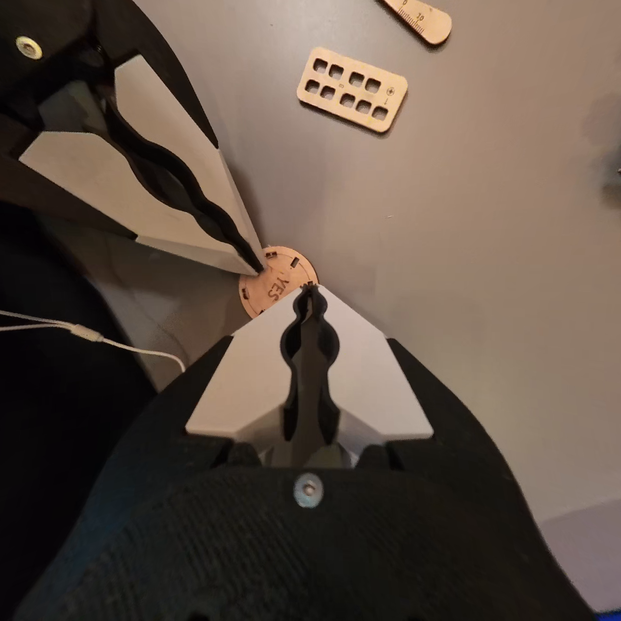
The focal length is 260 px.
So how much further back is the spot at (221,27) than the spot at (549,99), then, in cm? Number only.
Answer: 2.7
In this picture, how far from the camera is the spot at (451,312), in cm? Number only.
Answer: 14.5
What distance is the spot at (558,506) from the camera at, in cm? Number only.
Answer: 14.9
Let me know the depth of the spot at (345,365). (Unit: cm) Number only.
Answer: 8.3
